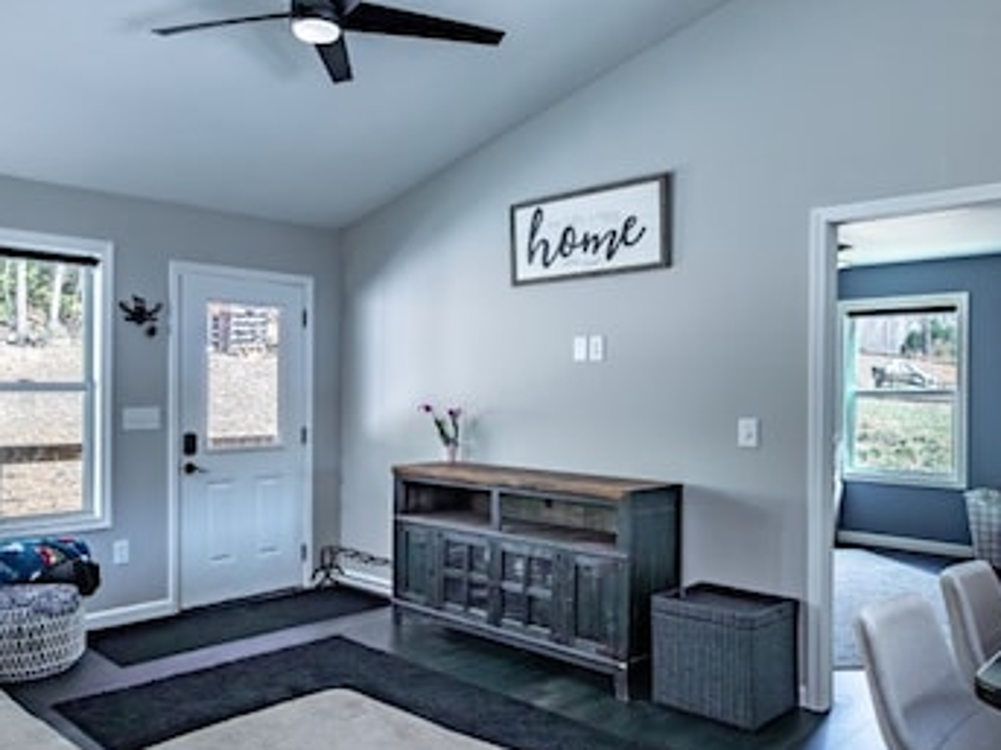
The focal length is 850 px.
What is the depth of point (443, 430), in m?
4.973
